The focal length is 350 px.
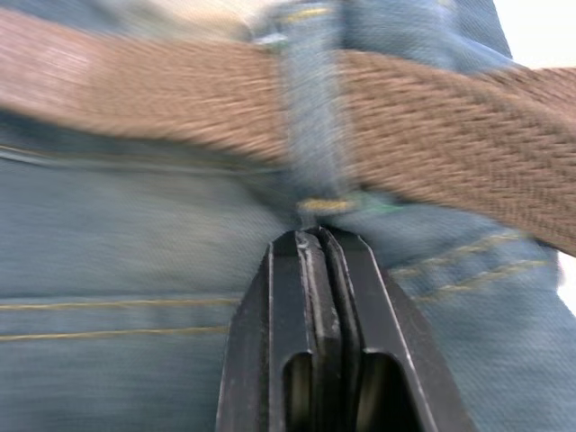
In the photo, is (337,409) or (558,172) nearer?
(337,409)

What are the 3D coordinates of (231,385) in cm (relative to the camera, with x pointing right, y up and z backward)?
(-0.9, -2.7, -5.5)

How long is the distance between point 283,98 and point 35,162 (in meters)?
0.07

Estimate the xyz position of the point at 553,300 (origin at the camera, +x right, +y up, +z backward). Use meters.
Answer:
(0.066, -0.021, -0.085)

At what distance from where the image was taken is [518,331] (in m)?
0.08

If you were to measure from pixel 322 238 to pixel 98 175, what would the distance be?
0.07 m

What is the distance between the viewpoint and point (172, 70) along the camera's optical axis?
9.4 cm

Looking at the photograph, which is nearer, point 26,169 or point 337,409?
point 337,409

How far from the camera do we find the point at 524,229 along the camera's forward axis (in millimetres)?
90

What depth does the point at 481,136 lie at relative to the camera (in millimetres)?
87

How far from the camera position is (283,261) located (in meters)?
0.07

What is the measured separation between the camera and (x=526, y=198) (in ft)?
0.29

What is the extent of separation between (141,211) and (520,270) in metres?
0.10

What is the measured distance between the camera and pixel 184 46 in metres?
0.10

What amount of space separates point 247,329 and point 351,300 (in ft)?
0.06

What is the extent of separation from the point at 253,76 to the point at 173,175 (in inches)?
1.43

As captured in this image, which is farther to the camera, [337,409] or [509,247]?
[509,247]

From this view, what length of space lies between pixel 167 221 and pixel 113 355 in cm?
3.6

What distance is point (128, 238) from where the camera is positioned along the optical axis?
9.6 centimetres

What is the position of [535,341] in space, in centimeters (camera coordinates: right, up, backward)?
(5.9, -3.0, -8.2)

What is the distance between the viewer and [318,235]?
8.2 centimetres
